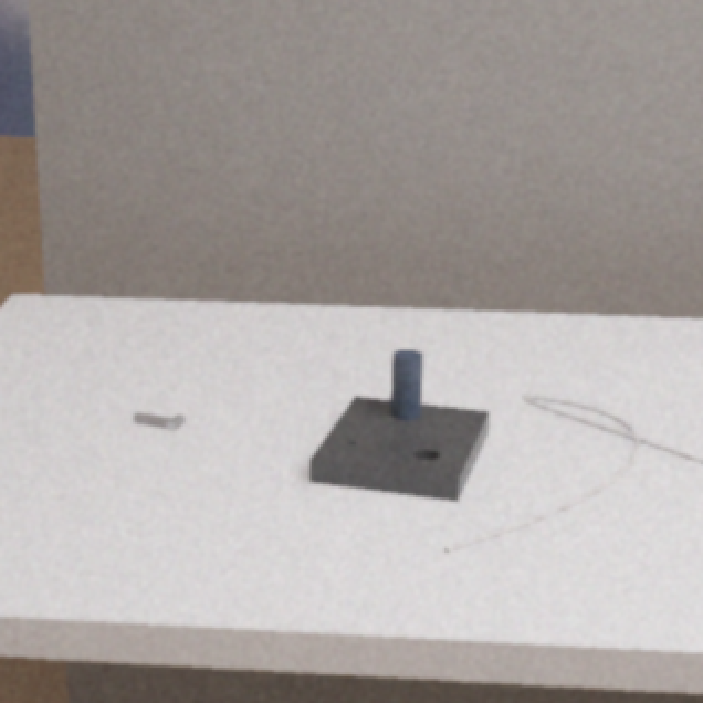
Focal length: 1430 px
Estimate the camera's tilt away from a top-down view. About 71°
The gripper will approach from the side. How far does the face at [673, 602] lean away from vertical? About 90°
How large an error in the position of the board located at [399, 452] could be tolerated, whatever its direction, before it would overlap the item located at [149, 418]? About 0.117 m
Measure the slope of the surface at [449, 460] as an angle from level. About 0°
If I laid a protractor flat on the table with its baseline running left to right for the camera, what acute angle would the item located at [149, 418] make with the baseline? About 21°
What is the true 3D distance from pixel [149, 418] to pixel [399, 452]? About 0.201 m
